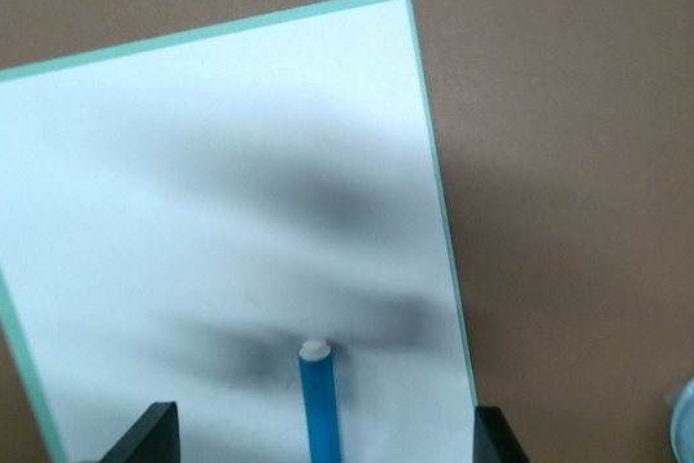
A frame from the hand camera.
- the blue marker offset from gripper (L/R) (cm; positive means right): -1.0
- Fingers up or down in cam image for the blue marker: down
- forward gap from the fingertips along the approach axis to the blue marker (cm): 7.5
